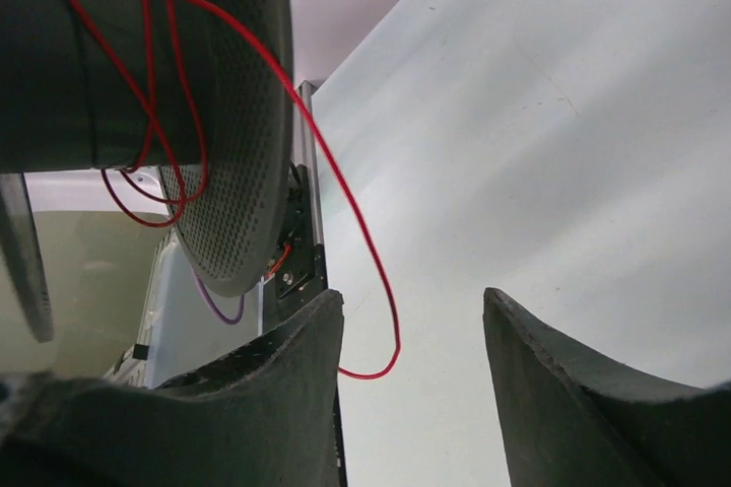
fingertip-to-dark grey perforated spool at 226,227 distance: 7 cm.
